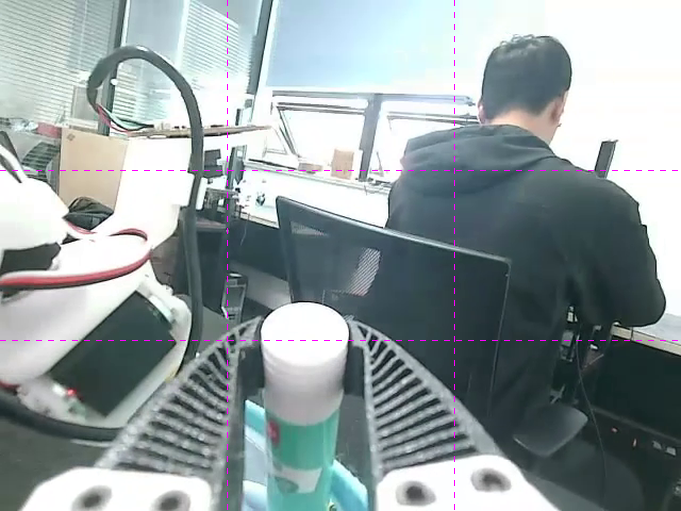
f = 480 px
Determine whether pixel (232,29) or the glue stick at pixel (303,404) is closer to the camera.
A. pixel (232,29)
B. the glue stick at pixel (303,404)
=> B
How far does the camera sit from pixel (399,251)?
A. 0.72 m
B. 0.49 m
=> A
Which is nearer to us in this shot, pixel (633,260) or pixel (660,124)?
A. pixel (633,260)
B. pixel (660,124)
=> A
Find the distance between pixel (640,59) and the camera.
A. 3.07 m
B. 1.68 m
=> B
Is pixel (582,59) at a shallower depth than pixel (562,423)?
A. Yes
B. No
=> B
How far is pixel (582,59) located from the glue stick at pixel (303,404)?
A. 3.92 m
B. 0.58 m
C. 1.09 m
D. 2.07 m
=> D
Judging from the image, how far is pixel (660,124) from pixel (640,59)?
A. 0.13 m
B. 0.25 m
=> B
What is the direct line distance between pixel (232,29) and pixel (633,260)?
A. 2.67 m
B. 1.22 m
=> A
